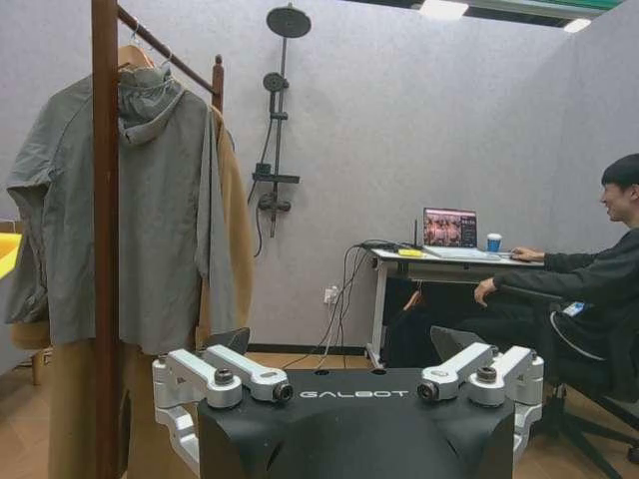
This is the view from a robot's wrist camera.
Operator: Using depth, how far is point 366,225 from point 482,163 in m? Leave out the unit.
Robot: 0.85
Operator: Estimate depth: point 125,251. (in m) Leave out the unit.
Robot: 0.96
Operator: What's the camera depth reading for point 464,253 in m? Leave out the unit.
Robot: 2.17
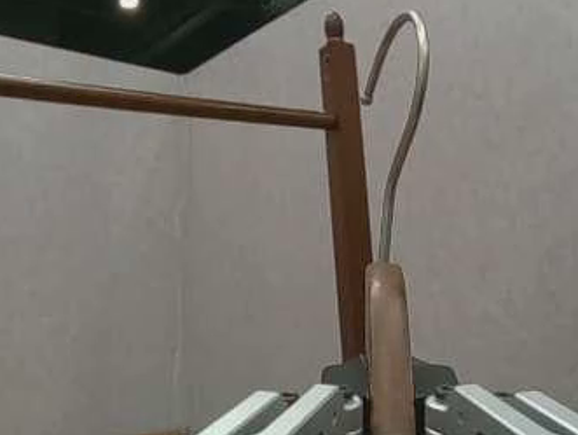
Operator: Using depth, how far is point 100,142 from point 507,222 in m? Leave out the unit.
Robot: 1.62
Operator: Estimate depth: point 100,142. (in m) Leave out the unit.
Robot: 2.62
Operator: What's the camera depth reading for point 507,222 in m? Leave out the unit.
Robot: 1.58
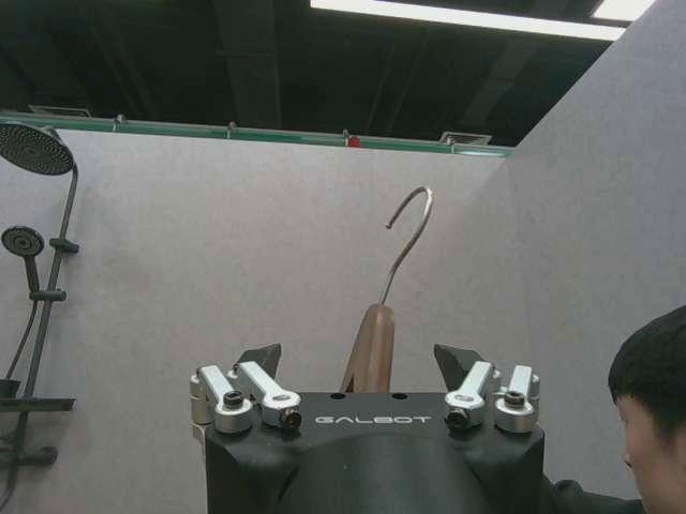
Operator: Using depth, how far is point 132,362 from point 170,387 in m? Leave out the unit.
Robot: 0.17
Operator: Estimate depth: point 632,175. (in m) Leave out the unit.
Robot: 1.20
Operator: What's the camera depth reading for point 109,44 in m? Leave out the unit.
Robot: 3.66
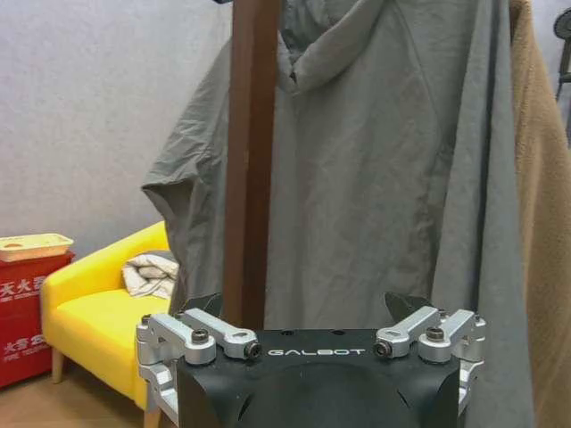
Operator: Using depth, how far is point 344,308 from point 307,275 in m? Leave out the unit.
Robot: 0.06
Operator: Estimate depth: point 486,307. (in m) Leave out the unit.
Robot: 0.25
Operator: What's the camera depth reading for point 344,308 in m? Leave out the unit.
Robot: 0.36
